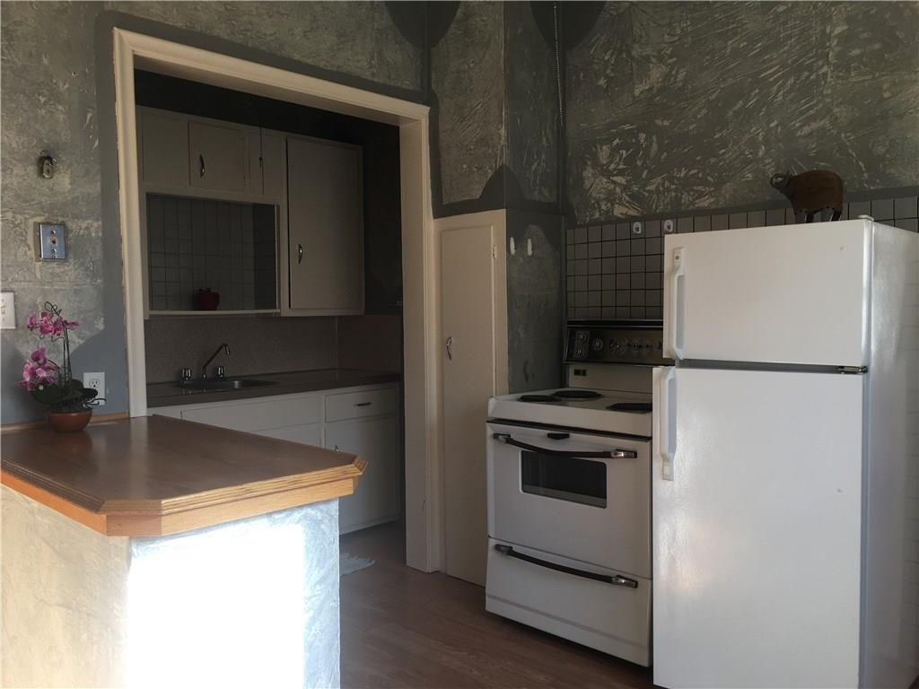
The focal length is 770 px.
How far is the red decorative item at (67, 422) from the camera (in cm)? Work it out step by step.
Edges: (47, 421), (92, 416)
True size ~ 14.1 cm
Size in the image = sqrt((92 - 47)**2 + (421 - 416)**2) = 45 px
Distance = focal length * true size / size in the image = 770 * 14.1 / 45 = 241.3 cm
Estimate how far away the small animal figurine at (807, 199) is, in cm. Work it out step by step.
Edges: (771, 185), (844, 185)
True size ~ 22.2 cm
Size in the image = 844 - 771 = 73 px
Distance = focal length * true size / size in the image = 770 * 22.2 / 73 = 234.2 cm
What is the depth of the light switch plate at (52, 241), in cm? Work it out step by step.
Edges: (52, 222), (52, 261)
True size ~ 12.5 cm
Size in the image = 261 - 222 = 39 px
Distance = focal length * true size / size in the image = 770 * 12.5 / 39 = 246.8 cm
